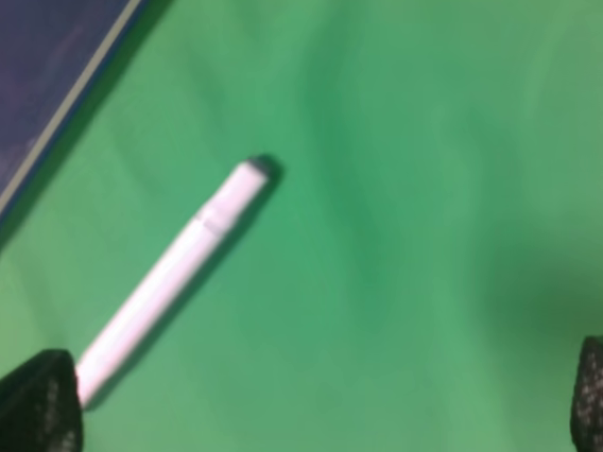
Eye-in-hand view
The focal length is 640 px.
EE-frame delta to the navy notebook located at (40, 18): Left: 115 millimetres, up: 45 millimetres, forward: 194 millimetres.
